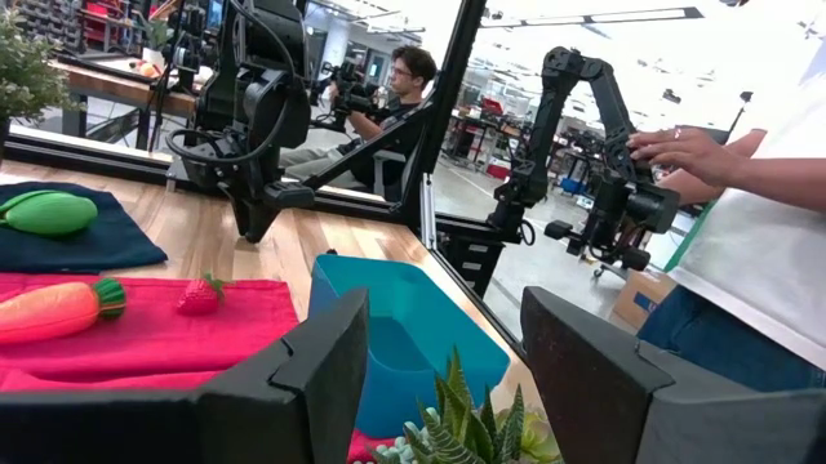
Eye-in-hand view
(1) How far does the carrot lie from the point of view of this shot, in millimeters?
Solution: 303mm.
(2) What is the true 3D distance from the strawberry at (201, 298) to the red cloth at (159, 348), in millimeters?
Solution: 68mm.
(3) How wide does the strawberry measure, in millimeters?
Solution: 34mm.
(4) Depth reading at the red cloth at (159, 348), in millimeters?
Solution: 328mm.
